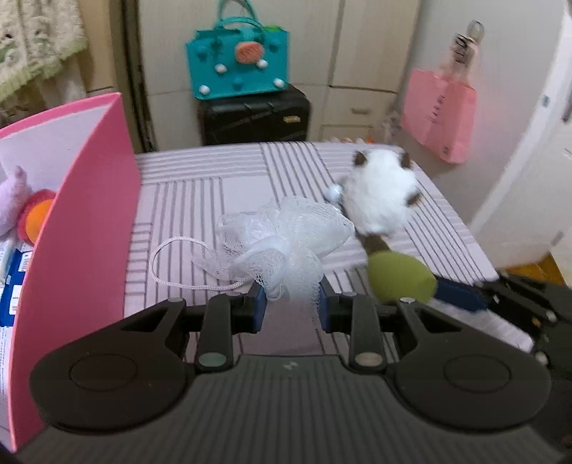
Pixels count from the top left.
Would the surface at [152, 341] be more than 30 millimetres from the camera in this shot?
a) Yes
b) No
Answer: a
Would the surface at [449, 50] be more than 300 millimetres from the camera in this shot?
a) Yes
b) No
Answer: a
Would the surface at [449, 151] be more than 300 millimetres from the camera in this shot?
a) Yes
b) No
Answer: a
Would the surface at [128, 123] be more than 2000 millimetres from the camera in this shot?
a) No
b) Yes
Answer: a
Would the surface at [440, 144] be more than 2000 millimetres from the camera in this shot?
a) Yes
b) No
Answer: b
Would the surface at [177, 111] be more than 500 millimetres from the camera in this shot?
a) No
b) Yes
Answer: b
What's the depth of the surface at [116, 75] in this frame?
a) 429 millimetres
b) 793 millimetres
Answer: b
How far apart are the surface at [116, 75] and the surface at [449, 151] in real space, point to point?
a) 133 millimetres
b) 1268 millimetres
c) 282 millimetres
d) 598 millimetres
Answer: b
